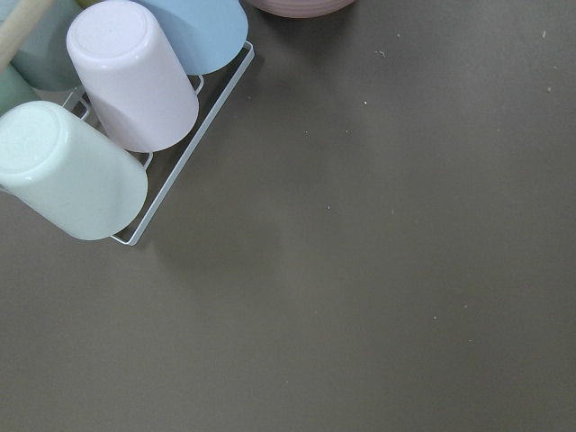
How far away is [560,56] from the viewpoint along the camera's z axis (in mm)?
417

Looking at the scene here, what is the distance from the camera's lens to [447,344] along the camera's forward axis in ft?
1.222

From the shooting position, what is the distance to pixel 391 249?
0.390 metres

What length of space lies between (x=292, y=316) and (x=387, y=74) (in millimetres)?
254

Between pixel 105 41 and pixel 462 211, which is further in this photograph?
pixel 462 211

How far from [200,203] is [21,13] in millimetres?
205

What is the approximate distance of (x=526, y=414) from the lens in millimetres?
360

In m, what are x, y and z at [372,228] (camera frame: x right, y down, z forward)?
(0.079, 0.009, 0.394)

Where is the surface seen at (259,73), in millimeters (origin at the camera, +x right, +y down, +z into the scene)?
(-29, -146, 422)

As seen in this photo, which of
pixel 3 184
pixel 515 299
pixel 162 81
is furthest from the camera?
pixel 515 299

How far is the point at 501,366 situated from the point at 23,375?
0.429 m

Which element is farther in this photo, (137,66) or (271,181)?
(271,181)

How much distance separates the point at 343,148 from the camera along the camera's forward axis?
407mm

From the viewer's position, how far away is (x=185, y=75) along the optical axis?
1.024 feet

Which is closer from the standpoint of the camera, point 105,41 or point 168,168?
point 105,41

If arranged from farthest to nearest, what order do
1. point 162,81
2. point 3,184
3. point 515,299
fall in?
point 515,299
point 162,81
point 3,184

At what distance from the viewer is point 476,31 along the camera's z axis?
0.423 meters

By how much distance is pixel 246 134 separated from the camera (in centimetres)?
41.2

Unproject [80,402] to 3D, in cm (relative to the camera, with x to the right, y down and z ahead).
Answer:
(-18.7, 16.6, 37.5)

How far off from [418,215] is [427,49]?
17.1 cm

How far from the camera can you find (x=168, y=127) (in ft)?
1.010

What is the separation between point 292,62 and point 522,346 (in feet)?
1.127

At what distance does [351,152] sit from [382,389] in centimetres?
21.9
